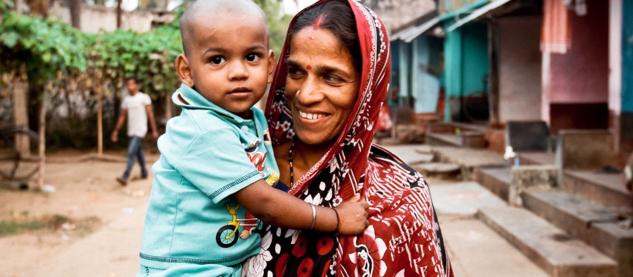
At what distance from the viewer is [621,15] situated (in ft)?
24.1

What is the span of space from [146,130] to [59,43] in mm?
2394

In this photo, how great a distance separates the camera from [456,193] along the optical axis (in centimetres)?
874

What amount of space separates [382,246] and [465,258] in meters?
4.48

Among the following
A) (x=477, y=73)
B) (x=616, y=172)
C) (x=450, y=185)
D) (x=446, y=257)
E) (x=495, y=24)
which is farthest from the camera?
(x=477, y=73)

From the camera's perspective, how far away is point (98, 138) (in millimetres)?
13901

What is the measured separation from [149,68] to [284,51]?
1138 centimetres

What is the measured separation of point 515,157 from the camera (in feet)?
27.5

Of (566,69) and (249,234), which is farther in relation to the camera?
(566,69)

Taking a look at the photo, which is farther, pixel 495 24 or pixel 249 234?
pixel 495 24

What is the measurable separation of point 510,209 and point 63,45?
6362 millimetres

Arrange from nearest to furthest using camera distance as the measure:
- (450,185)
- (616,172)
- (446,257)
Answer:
(446,257)
(616,172)
(450,185)

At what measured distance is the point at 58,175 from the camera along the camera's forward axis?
433 inches

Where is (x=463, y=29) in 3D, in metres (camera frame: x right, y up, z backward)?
(4.10, 3.04, -16.57)

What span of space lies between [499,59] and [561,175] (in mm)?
6677

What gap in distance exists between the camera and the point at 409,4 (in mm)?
25578

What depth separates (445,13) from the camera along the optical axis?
62.6 feet

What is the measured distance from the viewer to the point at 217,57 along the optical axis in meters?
1.61

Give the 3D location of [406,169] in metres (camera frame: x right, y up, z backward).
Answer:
(0.28, -0.10, -1.85)

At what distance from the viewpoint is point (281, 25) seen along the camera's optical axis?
28.1 metres

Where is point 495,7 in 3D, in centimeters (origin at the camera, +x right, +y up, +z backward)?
(308, 227, -1022)

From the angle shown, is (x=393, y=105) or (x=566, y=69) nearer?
(x=566, y=69)

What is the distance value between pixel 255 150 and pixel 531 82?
1303 cm
